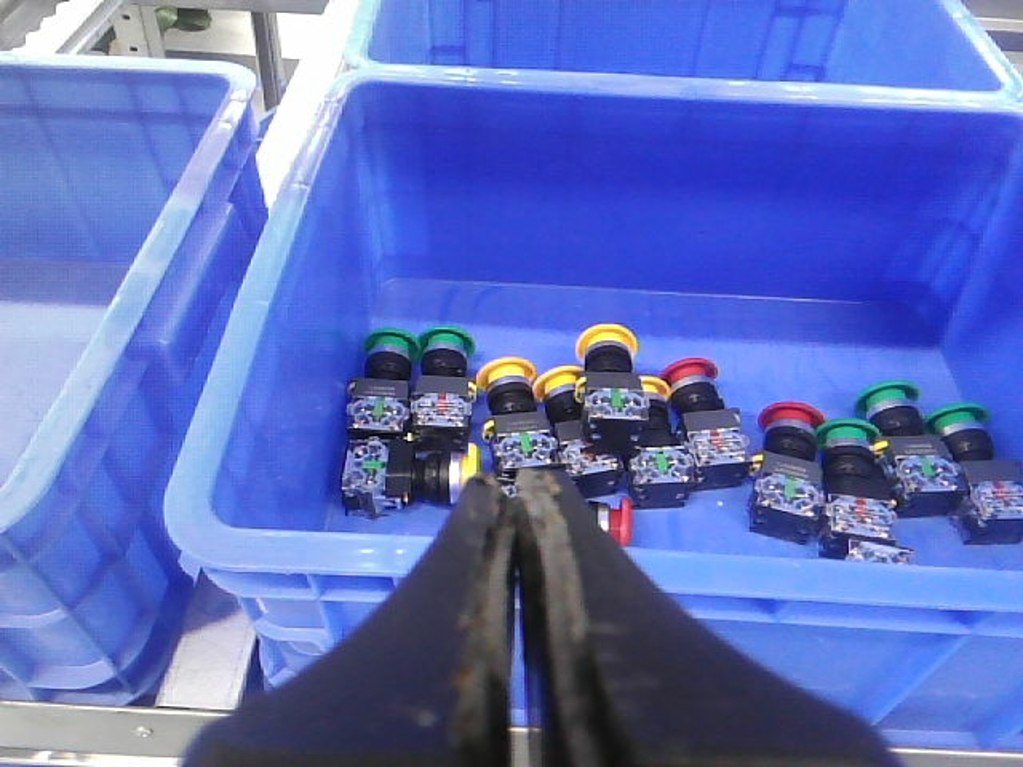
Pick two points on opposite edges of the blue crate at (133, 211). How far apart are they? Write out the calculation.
Physical span ~ 34.5 cm
Edges: (132, 59), (132, 699)
Span in pixels = 699 - 59 = 640 px
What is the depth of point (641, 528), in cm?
44.6
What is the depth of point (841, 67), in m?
0.712
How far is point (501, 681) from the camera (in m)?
0.072
